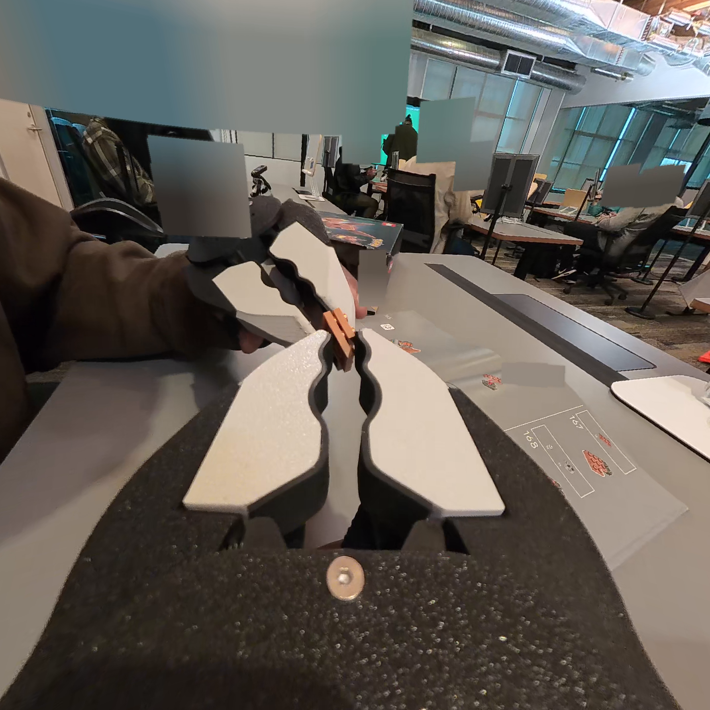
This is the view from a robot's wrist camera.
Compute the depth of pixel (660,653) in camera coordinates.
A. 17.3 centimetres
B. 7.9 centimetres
A.
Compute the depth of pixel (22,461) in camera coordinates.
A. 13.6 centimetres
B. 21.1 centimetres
B.
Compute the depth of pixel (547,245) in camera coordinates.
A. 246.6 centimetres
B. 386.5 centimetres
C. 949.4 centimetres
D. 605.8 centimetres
B.
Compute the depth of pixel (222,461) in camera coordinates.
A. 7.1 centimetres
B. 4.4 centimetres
A.
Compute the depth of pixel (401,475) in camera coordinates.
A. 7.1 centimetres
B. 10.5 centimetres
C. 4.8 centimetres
A.
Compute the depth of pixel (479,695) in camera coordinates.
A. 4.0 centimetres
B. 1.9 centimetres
A.
